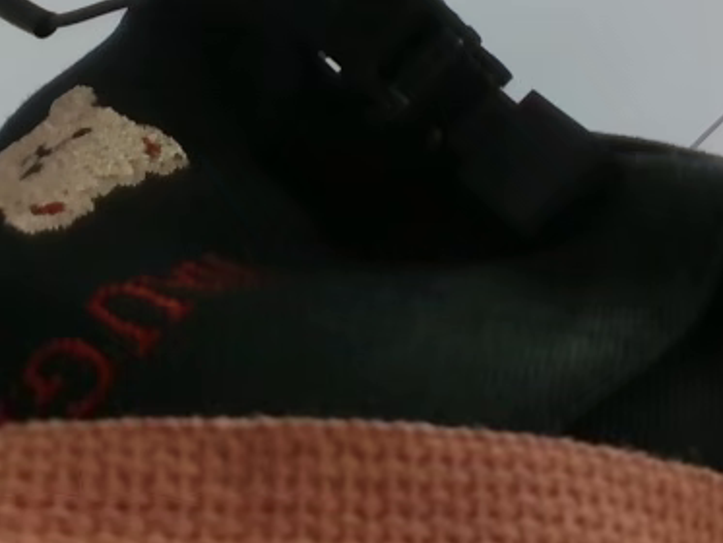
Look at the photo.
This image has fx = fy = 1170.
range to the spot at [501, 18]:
815 millimetres.
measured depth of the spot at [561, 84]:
767 millimetres.
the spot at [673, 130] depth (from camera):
724 millimetres.
